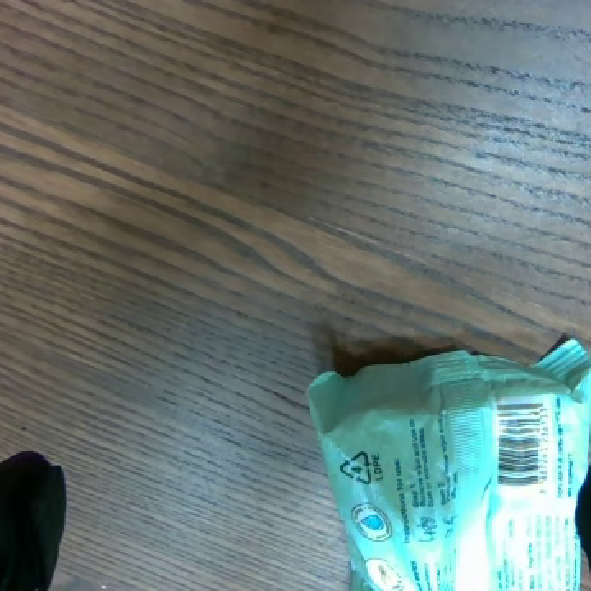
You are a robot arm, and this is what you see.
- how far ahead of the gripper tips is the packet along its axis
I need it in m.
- 0.050 metres.
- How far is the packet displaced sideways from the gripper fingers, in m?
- 0.041 metres right.
